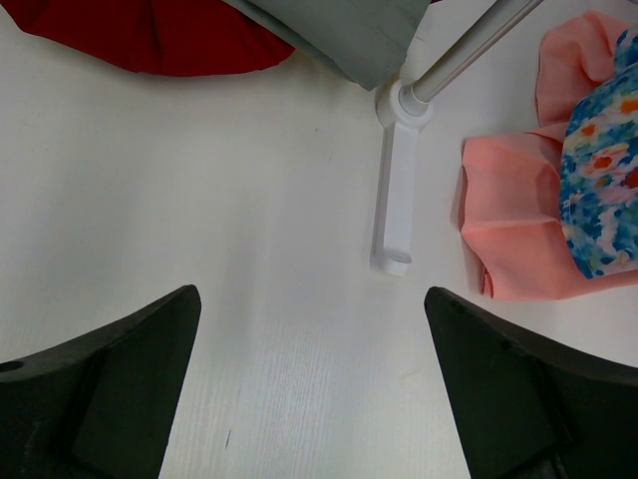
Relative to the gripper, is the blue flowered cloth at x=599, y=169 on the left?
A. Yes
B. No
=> B.
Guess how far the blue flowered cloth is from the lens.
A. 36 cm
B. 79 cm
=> A.
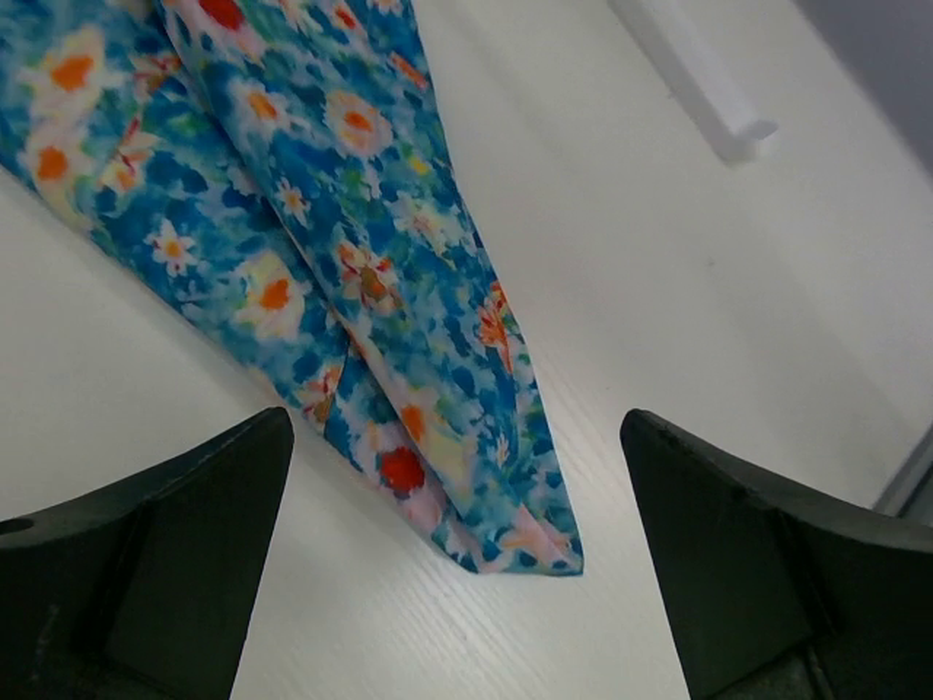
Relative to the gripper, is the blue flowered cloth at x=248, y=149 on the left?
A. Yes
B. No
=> A.
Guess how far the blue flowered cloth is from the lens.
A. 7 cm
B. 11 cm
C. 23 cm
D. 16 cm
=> C.
